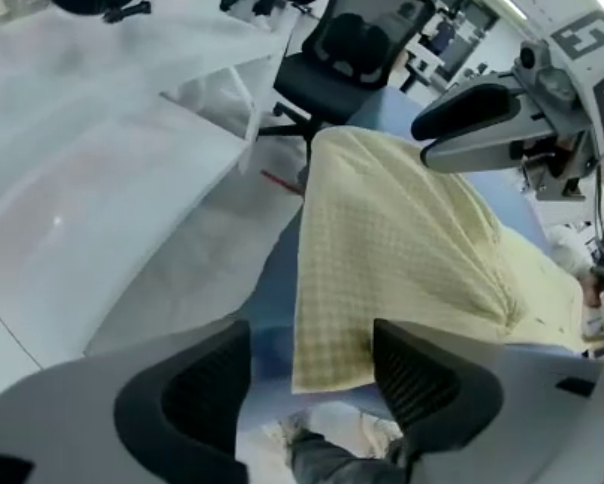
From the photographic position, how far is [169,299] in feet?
2.21

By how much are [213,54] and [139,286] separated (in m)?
0.70

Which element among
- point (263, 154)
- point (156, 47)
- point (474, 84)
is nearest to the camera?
point (474, 84)

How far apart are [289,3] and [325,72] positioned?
552 millimetres

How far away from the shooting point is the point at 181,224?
793 millimetres

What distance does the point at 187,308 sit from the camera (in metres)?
0.69

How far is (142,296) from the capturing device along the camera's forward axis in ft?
2.11

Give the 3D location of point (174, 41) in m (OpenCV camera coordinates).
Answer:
(-0.241, -0.359, 0.287)

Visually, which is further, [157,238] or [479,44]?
[479,44]

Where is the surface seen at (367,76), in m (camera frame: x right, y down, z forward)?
(0.346, -0.873, 0.982)

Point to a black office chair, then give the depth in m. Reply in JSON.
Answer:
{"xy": [361, 18], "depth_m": 0.762}

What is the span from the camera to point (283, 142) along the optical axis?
120.5cm

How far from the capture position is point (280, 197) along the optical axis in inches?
40.29

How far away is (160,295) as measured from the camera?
2.196ft

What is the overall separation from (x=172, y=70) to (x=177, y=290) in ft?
2.10

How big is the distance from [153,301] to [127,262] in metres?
0.19

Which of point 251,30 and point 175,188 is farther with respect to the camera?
point 175,188

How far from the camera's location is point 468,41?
9.782 feet
